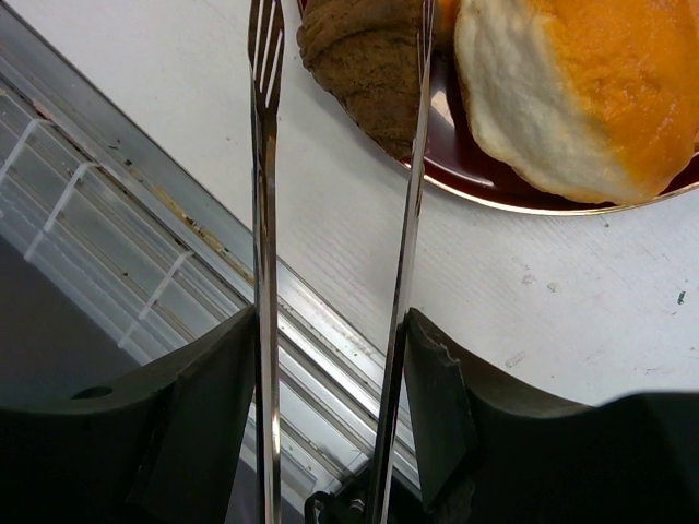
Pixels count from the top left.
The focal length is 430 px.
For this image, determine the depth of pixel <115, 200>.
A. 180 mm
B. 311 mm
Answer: B
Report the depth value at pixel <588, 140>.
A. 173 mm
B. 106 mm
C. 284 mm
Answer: A
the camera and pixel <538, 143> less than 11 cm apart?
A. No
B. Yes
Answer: A
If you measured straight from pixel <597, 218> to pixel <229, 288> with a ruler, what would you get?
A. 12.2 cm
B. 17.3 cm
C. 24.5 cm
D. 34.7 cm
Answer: C
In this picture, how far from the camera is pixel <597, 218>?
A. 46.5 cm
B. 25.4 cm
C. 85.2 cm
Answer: B
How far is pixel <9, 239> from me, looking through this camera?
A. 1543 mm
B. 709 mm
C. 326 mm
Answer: C
